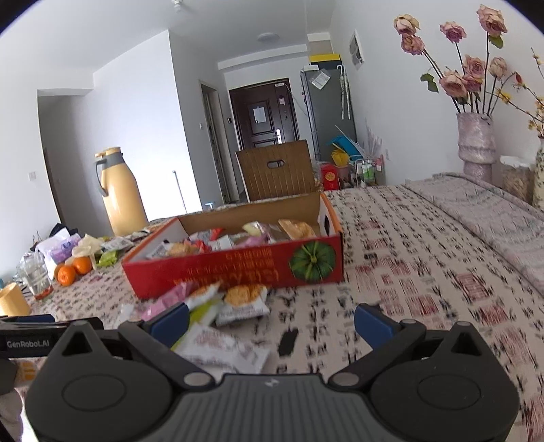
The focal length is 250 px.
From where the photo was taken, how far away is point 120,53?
2.111 meters

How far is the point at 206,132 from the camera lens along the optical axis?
3270 mm

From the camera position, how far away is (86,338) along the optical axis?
0.062 metres

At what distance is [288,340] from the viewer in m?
0.244

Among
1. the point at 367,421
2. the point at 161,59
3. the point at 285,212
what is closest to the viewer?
the point at 367,421

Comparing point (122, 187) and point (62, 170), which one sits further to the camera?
point (62, 170)

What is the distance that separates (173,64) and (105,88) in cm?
108.4

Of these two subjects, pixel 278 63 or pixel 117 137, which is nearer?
pixel 117 137

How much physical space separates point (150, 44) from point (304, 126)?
3111 mm

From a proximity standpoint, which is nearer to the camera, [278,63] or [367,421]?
[367,421]

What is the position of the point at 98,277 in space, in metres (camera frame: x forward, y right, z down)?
(0.484, -0.406, 0.074)

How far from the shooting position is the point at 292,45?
3418 mm

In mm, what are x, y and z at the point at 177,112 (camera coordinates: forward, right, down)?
(2492, -1108, -1546)

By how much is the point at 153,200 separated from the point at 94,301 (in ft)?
9.621

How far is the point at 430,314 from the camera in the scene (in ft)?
0.743

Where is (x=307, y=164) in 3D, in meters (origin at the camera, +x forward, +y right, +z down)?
(1.312, 0.186, -0.440)

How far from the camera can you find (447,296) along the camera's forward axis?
24.2cm

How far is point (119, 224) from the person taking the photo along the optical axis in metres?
0.740

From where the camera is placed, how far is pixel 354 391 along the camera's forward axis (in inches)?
2.04

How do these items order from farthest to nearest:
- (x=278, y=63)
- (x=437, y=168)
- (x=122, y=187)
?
(x=278, y=63) → (x=437, y=168) → (x=122, y=187)

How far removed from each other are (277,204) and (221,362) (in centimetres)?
36.8

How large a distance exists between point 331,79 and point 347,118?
542 millimetres

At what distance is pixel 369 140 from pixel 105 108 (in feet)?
10.852
